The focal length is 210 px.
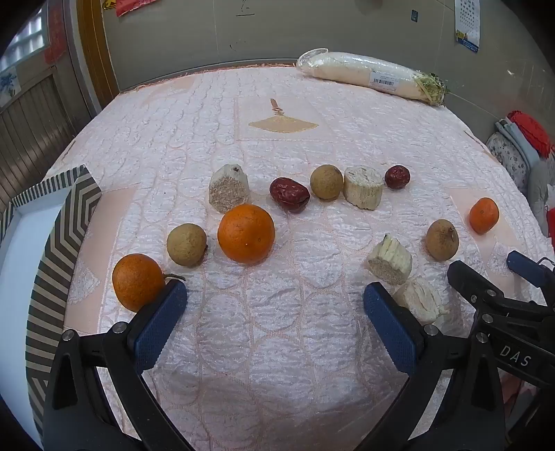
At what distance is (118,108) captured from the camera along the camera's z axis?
316 millimetres

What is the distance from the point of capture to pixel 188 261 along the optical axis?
4.42 inches

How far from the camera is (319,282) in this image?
11.6cm

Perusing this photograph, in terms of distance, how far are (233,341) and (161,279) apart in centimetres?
4.9

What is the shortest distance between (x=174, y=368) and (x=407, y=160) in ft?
0.867

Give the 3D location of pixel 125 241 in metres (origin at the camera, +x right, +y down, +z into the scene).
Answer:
(-0.110, 0.011, 0.130)

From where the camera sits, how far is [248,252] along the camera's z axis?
108 mm

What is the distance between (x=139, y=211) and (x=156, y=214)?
0.019 m

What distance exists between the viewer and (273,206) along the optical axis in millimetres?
148

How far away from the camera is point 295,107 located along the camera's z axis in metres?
0.250

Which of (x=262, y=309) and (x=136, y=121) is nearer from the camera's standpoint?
(x=262, y=309)

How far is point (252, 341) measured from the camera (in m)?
0.097

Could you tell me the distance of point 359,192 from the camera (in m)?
0.140

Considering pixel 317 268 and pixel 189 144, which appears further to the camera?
pixel 189 144

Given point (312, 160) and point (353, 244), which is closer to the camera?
point (353, 244)

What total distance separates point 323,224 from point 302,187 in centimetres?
2.9

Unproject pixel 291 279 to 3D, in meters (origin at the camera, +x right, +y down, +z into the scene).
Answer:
(0.009, 0.029, 0.117)
